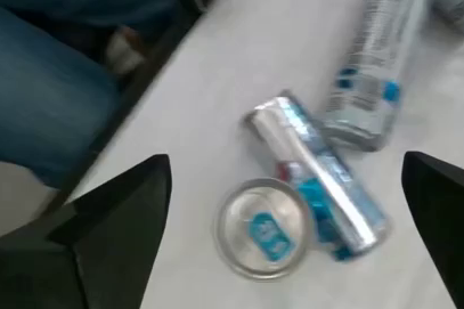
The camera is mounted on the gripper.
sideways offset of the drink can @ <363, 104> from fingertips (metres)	right 0.08
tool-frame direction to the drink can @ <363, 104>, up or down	down
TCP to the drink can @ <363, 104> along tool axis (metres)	0.18
